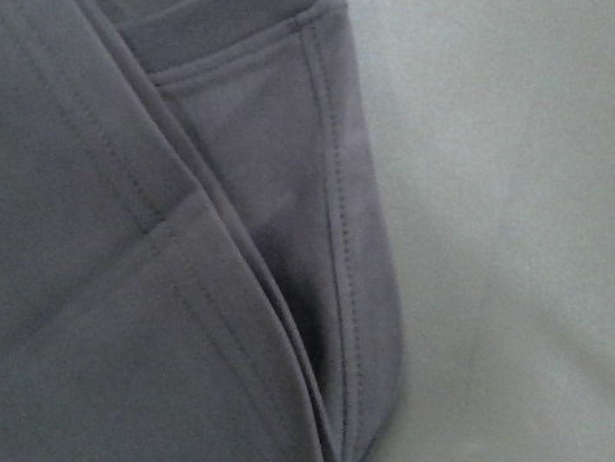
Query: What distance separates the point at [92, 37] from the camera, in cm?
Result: 17
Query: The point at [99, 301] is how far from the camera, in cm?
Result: 16
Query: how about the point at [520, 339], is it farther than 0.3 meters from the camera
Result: No.
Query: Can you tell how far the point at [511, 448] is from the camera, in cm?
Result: 16
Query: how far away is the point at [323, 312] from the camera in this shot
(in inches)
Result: 6
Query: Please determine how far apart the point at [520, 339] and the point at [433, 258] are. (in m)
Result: 0.03
